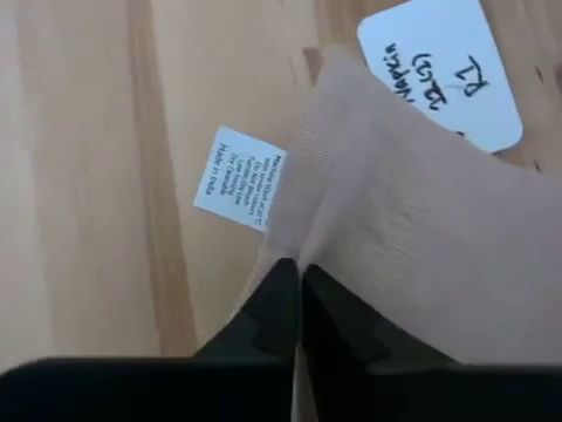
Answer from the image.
width (the white care label) = 2.1 centimetres.
camera depth of the white care label = 10.2 centimetres.
